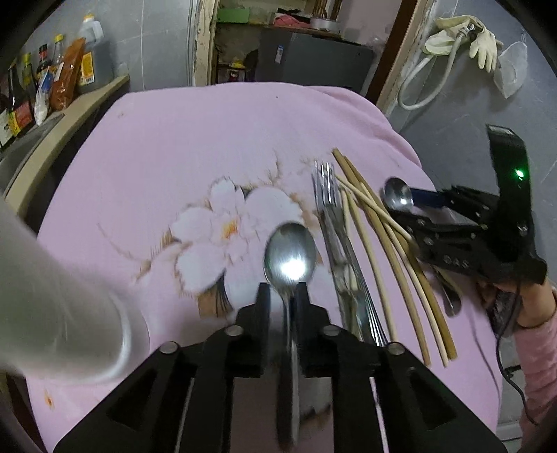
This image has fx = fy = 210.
Please tell me whether the point at (x=116, y=173) or the point at (x=106, y=270) is farther from the camera. Answer in JSON. Answer: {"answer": "point at (x=116, y=173)"}
Is the point at (x=194, y=353) less than 0.1 m from the camera? Answer in JSON. Answer: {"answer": true}
Is the point at (x=337, y=105) further away from the camera than the spoon located at (x=290, y=254)? Answer in JSON. Answer: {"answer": true}
depth from camera for the point at (x=391, y=284)
(in m) Answer in JSON. Answer: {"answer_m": 0.148}
depth from camera for the point at (x=348, y=290)
(in m) Answer in JSON. Answer: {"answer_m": 0.139}
So is the point at (x=193, y=187) further from the camera than 0.08 m, would you say? Answer in JSON. Answer: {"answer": true}
